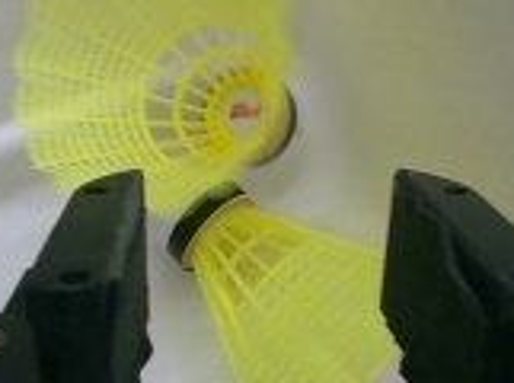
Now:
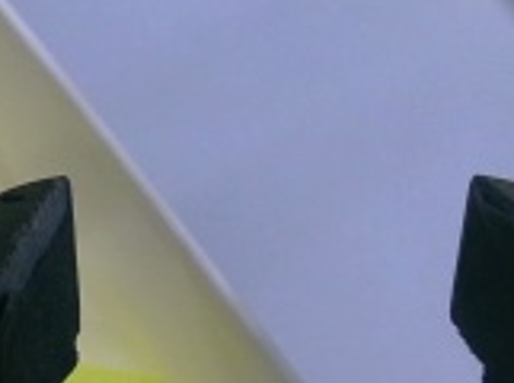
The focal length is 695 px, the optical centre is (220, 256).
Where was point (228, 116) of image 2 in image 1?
out of view
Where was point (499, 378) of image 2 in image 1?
on the gripper
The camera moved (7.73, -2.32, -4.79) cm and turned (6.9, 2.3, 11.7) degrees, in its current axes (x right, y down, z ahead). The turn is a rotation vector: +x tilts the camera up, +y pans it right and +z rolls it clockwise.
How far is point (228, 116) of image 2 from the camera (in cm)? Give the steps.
Same point in image 1: out of view, so can't triangulate
Depth by eye: about 30.1 cm
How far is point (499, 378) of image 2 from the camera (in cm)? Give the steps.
Same point in image 1: it moves with the camera, so can't triangulate
Depth by eye: about 9.6 cm
